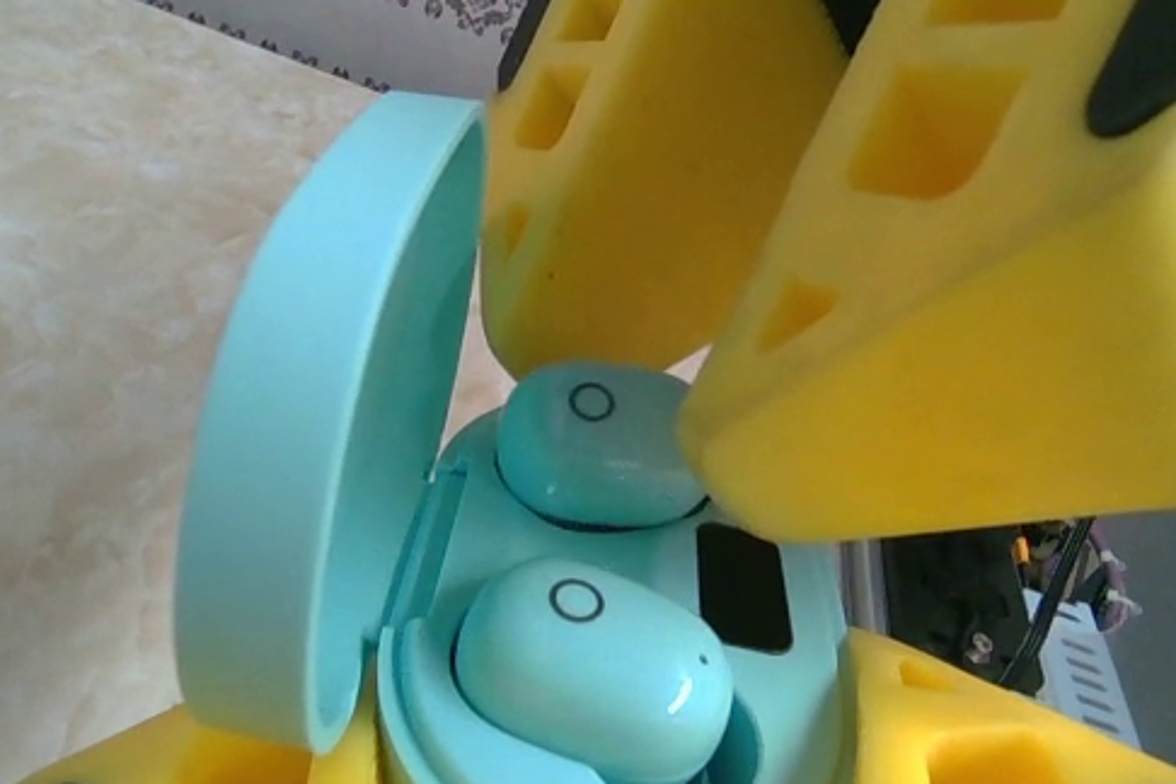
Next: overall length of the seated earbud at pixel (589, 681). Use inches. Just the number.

0.8

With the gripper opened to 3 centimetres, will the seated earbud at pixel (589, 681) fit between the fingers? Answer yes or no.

yes

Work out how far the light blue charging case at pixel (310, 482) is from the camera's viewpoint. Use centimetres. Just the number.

5.5

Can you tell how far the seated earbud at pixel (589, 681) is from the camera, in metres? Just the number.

0.067

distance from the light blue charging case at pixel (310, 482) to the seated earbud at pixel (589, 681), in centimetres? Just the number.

2.5

